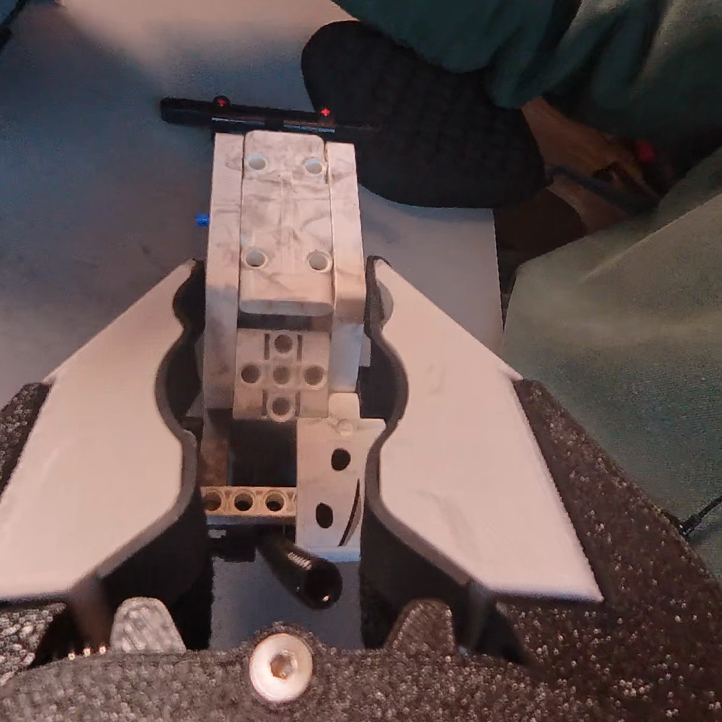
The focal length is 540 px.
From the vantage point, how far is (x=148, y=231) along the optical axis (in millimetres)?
216

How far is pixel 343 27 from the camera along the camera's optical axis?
12.34 inches

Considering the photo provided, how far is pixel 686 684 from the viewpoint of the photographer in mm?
62

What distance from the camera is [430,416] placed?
90 mm

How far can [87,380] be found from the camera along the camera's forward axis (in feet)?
0.290

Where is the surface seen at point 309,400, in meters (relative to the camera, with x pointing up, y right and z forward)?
(-0.009, -0.015, 0.140)

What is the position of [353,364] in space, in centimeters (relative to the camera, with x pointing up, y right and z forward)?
(0.0, -0.4, 14.3)

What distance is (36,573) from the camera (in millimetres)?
62

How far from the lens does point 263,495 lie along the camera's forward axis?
0.440 ft

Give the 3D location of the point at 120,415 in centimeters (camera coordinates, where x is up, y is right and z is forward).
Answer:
(-0.8, -3.9, 8.3)

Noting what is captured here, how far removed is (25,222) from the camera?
187 millimetres

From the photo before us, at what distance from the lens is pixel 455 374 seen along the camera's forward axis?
9.9cm
